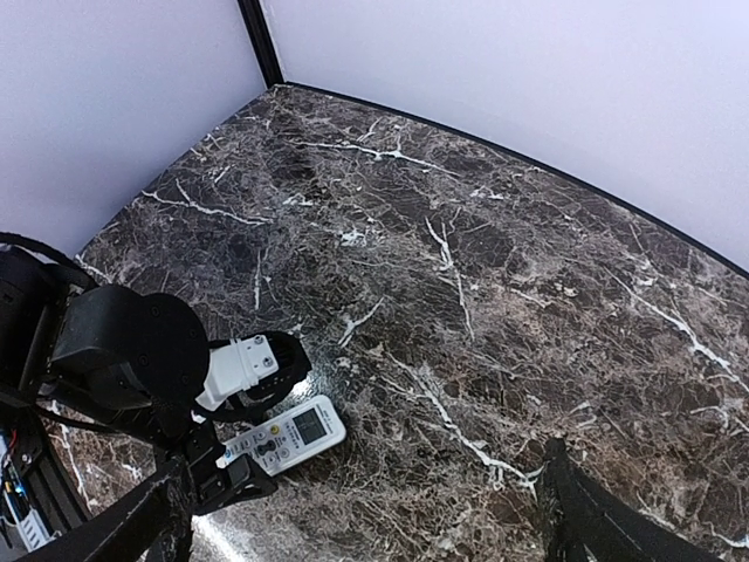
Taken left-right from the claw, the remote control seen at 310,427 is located 1.9 in left.
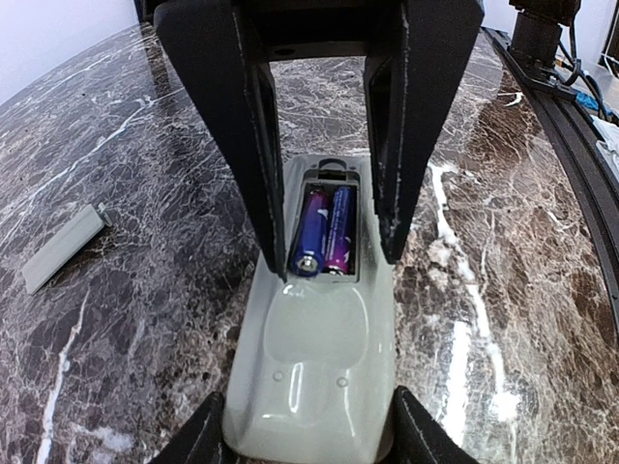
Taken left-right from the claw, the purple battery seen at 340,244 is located 0.4 in right.
